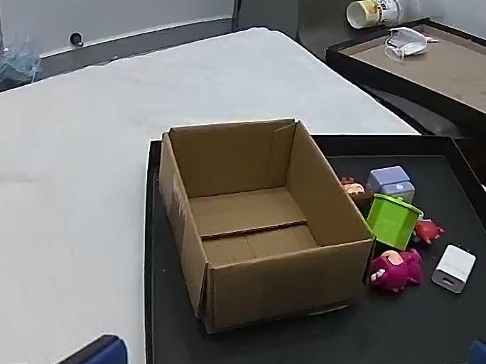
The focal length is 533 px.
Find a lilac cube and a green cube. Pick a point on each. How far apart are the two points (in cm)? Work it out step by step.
Lilac cube: at (392, 183), depth ≈ 58.7 cm
Green cube: at (392, 221), depth ≈ 53.0 cm
Difference in the image plane ≈ 4.2 cm
Depth difference = 58.7 − 53.0 = 5.7 cm
Total distance = √(difference in the image plane² + depth difference²) = √(4.2² + 5.7²) = 7.1 cm
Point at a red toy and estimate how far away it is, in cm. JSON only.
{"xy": [429, 231], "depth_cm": 56.3}
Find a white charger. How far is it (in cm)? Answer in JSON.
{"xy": [455, 268], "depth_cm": 53.4}
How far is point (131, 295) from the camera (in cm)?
47.7
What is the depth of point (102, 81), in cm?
75.5
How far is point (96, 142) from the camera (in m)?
0.645
